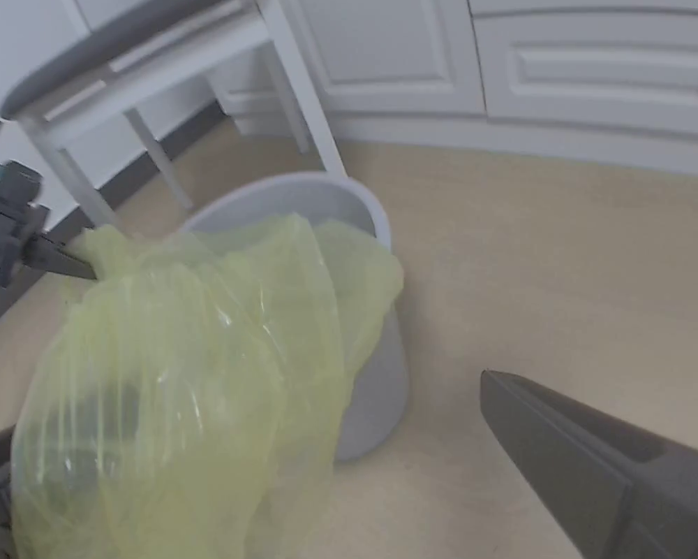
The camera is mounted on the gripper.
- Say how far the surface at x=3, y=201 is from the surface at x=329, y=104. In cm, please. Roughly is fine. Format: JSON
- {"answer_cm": 68}
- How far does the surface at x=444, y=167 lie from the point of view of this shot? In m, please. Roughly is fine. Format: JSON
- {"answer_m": 0.66}
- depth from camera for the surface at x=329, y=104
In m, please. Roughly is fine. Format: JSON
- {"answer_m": 0.76}
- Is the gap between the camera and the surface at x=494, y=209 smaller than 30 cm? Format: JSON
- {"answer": false}
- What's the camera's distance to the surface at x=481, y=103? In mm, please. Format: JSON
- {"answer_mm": 571}
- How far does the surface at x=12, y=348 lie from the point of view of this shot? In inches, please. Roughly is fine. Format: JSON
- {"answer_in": 27}
